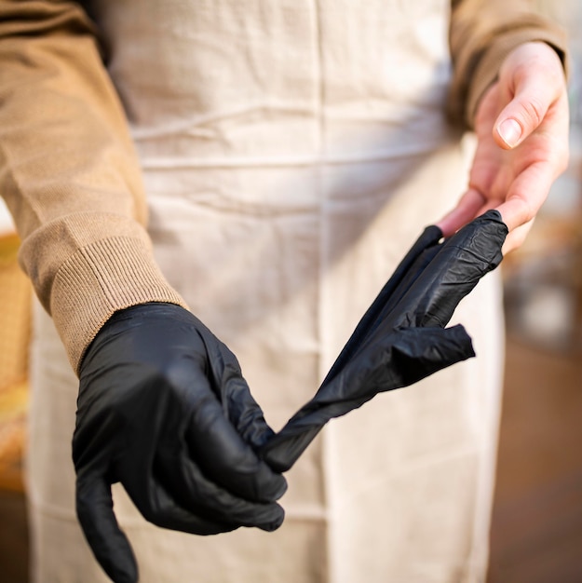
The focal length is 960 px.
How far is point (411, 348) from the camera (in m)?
0.54
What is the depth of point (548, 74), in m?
0.67
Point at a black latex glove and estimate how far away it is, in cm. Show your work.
Location: (400, 330)
Edge pixels: (276, 467), (499, 214)
Span in the image = √((499 - 276)² + (467 - 214)²) = 337 px
Actual span ≈ 20.0 cm
Distance = focal length · actual span / span in the image = 960 · 20.0 / 337 = 57.0 cm
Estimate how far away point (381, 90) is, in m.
0.81
